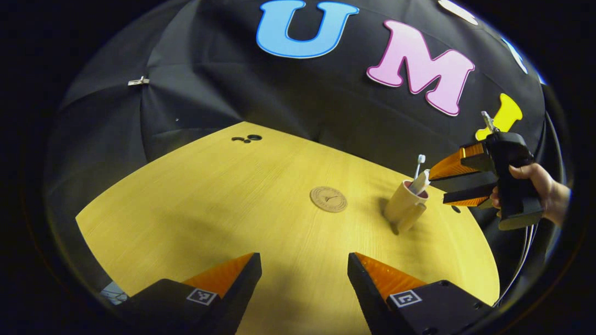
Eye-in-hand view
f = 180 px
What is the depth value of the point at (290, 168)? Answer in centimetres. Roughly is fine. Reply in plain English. The distance between the lens and the point at (290, 168) is 48 centimetres.
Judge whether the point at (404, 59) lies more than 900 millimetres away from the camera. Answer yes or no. No
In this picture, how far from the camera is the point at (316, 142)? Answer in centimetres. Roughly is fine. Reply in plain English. The distance between the lens and the point at (316, 142) is 70 centimetres.
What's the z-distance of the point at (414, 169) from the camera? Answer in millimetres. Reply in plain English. The point at (414, 169) appears at a camera distance of 596 millimetres.
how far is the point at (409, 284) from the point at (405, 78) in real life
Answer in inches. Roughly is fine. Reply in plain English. The direct distance between the point at (405, 78) and the point at (409, 284) works out to 24 inches.
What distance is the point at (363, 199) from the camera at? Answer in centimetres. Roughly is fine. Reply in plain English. Along the camera's viewing axis, the point at (363, 199) is 42 centimetres out.
